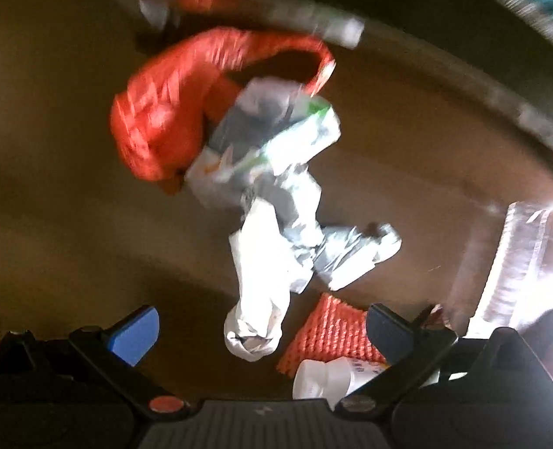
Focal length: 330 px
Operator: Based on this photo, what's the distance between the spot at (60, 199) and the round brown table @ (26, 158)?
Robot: 6.7 centimetres.
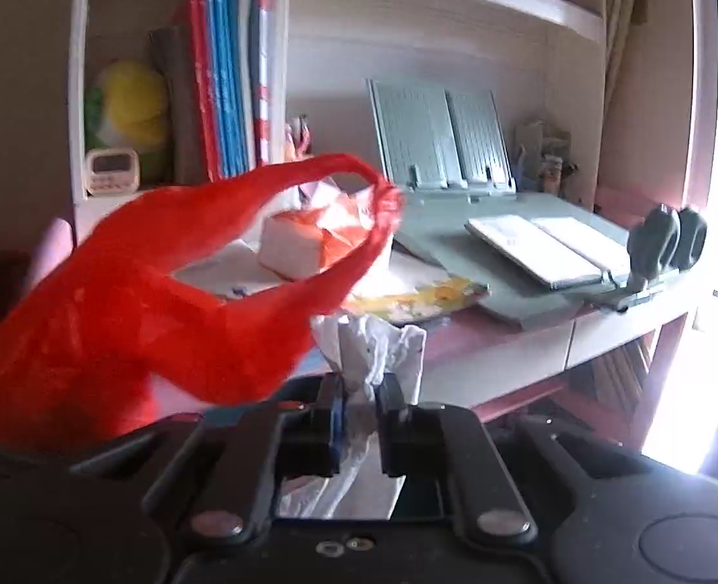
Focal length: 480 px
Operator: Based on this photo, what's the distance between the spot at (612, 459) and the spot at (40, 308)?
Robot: 18.8 centimetres.
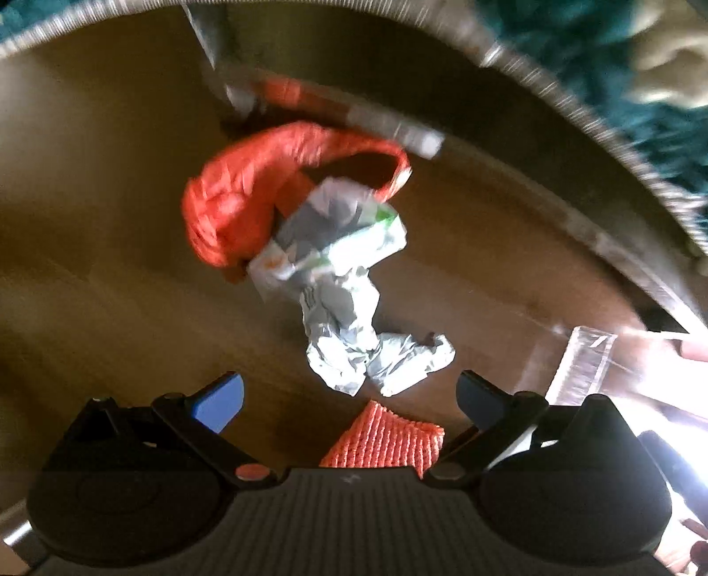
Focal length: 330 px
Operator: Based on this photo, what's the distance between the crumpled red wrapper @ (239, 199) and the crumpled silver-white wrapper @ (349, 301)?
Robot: 11.4 centimetres.
